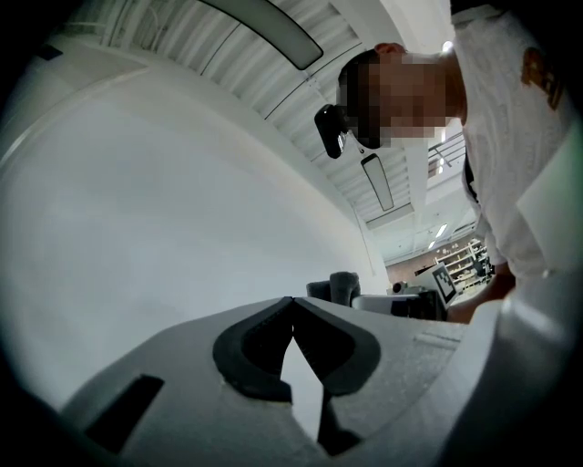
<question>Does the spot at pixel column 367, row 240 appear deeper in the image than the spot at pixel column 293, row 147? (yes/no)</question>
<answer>yes</answer>
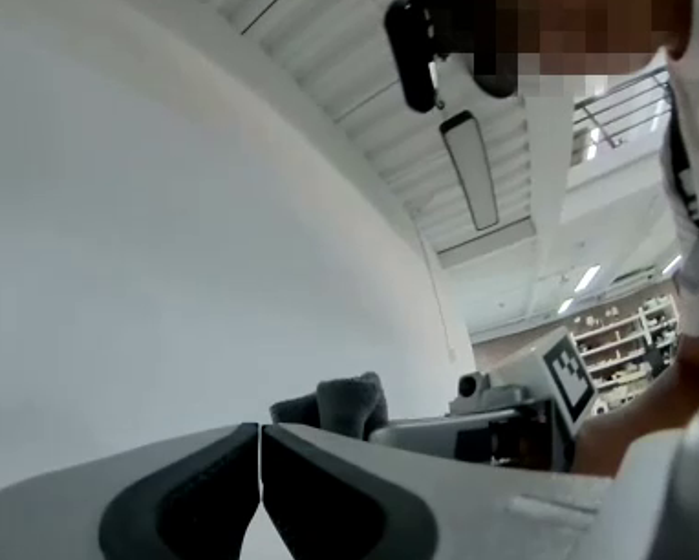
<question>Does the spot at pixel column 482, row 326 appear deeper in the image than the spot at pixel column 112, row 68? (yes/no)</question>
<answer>yes</answer>
